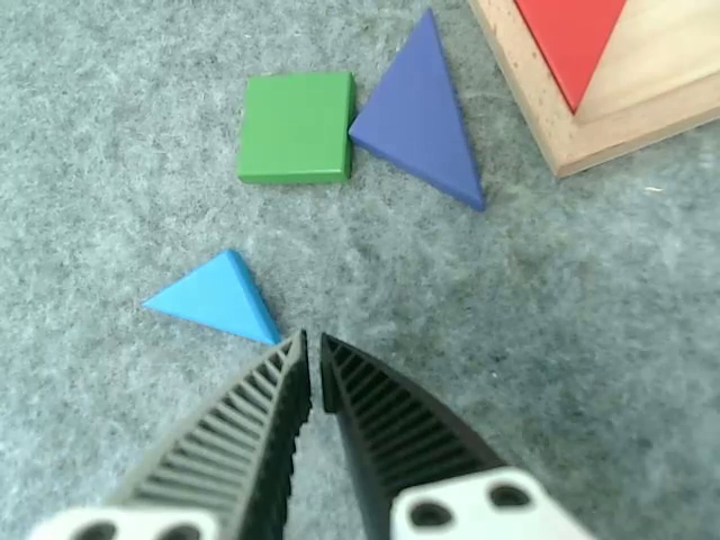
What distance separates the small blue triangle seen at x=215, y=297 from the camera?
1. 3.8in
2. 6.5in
2.
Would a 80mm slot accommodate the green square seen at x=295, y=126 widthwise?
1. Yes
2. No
1.
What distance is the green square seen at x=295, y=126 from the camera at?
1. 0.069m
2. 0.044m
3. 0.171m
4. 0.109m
3.
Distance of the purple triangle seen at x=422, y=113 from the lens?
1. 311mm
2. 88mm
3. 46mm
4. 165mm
4.
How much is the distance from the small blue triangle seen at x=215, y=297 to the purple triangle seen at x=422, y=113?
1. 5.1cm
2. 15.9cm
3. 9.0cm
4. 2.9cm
3.
